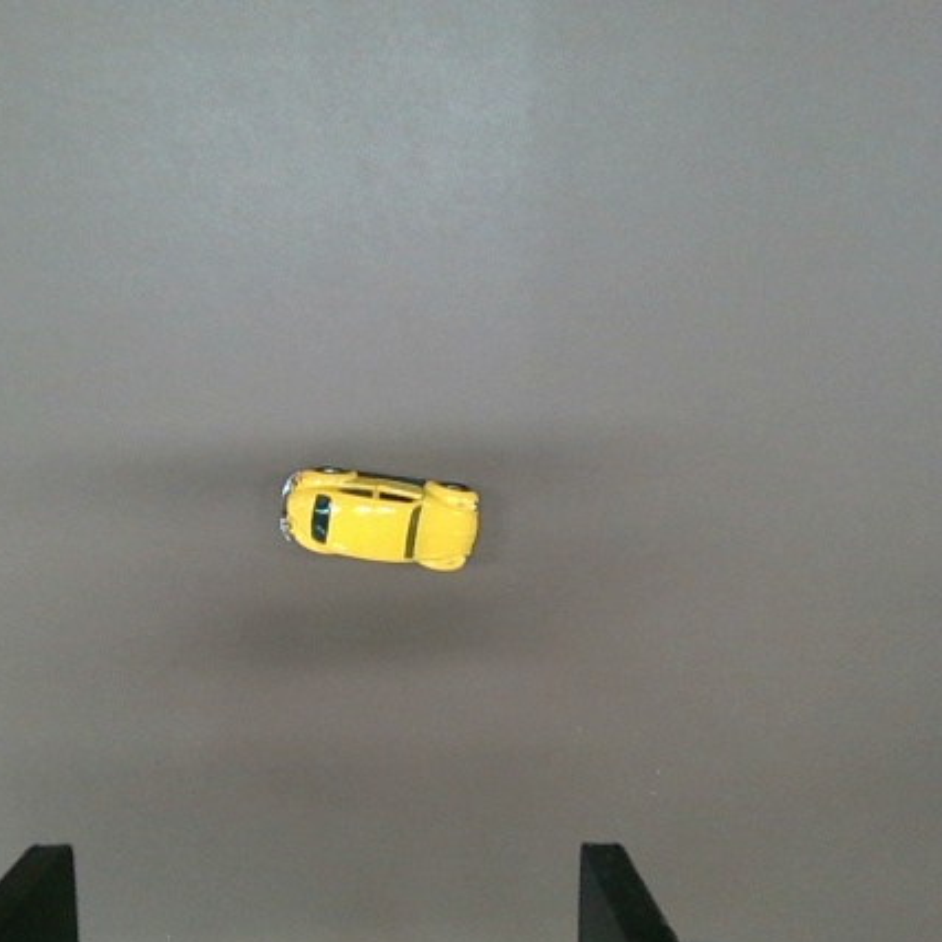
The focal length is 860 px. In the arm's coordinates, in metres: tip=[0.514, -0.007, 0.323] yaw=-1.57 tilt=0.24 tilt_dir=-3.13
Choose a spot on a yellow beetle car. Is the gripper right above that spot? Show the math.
Yellow beetle car: at (369, 517)
Where the gripper would land: (361, 458)
Offset right in the image: about 0.004 m
Offset up in the image: about -0.023 m
Image right, in the arm's axes = (cos(yaw), sin(yaw)) = (cos(-1.57), sin(-1.57)) = (0.001, -1.000)
Image up, in the arm's axes = (-sin(yaw), cos(yaw)) = (1.000, 0.001)
Move = offset right * image right + offset up * image up = 0.004 * (0.001, -1.000) + (-0.023) * (1.000, 0.001) = (-0.023, -0.004) m
New position = tip + move = (0.514, -0.007) + (-0.023, -0.004) = (0.491, -0.011) m
Length of the move = sqrt((-0.023)^2 + (-0.004)^2) = 0.023 m
Lined up (within 0.02 m)? 0.023 >= 0.02, so no
